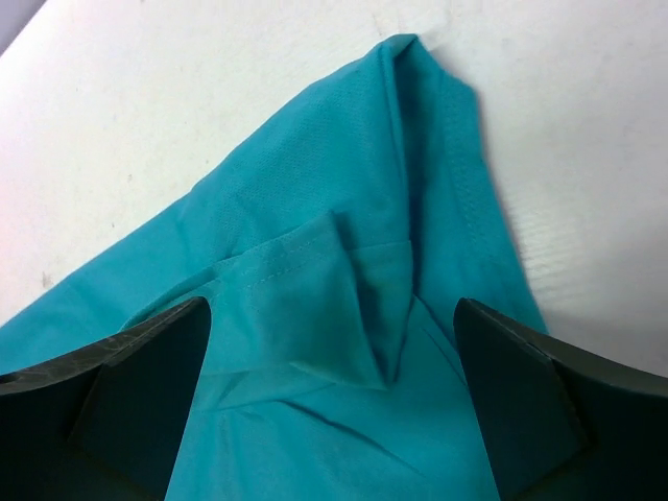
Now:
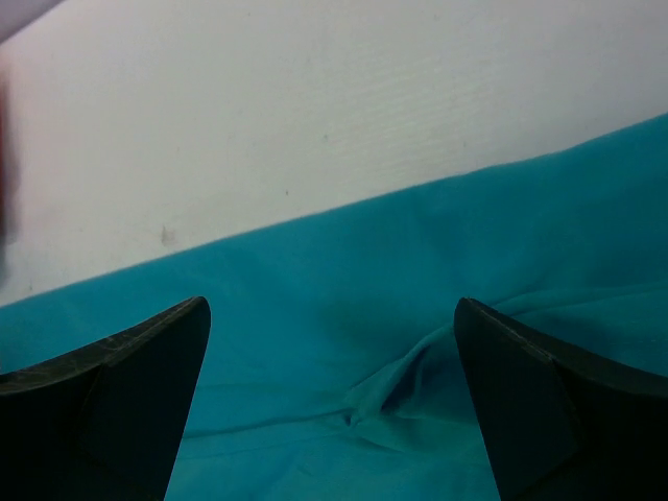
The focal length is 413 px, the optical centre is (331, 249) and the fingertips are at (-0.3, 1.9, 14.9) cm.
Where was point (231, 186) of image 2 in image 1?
[80, 229]
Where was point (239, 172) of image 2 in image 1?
[84, 217]
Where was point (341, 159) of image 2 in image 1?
[141, 190]
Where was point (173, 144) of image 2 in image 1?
[43, 204]
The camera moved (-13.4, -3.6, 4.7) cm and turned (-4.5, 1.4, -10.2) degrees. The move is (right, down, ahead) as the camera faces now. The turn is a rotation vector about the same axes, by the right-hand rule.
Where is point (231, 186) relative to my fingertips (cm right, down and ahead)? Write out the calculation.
In image 1: (80, 229)
Lens distortion: small
Without the rotation = (80, 229) rotated by (4.5, -1.4, 10.2) degrees = (74, 150)
Shift in x = 74 − 231 = -157 px
Pixels from centre = 74 − 331 = -257 px
Depth = (focal length × move right − pixels from centre × move ahead) ÷ shift = (413 × (-13.4) − (-257) × 4.7) ÷ (-157) = (-5534.2 − (-1207.9)) ÷ (-157) = -4326.3 ÷ (-157) = 27.6 cm
Right of the camera = (x − centre x) × depth ÷ focal length = (231 − 331) × 27.6 ÷ 413 = -6.7 cm
Down from the camera = (y − centre y) × depth ÷ focal length = (186 − 249) × 27.6 ÷ 413 = -4.2 cm
Offset = (right, down, depth) − fingertips = (-6.7, -4.2, 27.6) − (-0.3, 1.9, 14.9) = (-6.4, -6.1, 12.7) cm
Between the fingers? no
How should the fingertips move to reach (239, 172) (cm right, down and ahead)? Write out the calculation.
In image 1: (84, 217)
Lens distortion: small
Without the rotation = (84, 217) rotated by (4.5, -1.4, 10.2) degrees = (79, 138)
Shift in x = 79 − 239 = -160 px
Pixels from centre = 79 − 331 = -252 px
Depth = (focal length × move right − pixels from centre × move ahead) ÷ shift = (413 × (-13.4) − (-252) × 4.7) ÷ (-160) = (-5534.2 − (-1184.4)) ÷ (-160) = -4349.8 ÷ (-160) = 27.2 cm
Right of the camera = (x − centre x) × depth ÷ focal length = (239 − 331) × 27.2 ÷ 413 = -6.1 cm
Down from the camera = (y − centre y) × depth ÷ focal length = (172 − 249) × 27.2 ÷ 413 = -5.1 cm
Offset = (right, down, depth) − fingertips = (-6.1, -5.1, 27.2) − (-0.3, 1.9, 14.9) = (-5.8, -7.0, 12.3) cm
Between the fingers? no
